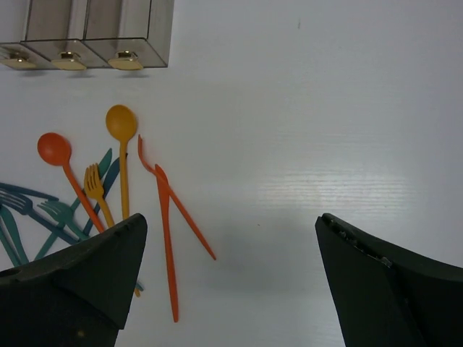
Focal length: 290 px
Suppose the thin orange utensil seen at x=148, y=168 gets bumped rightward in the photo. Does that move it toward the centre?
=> yes
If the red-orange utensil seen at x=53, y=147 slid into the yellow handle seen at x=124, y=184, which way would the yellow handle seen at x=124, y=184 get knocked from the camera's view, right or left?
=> right
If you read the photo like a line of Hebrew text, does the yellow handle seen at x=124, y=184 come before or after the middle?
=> after
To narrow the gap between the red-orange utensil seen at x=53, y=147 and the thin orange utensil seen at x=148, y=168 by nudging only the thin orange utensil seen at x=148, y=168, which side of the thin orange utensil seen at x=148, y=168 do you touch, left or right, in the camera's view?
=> right
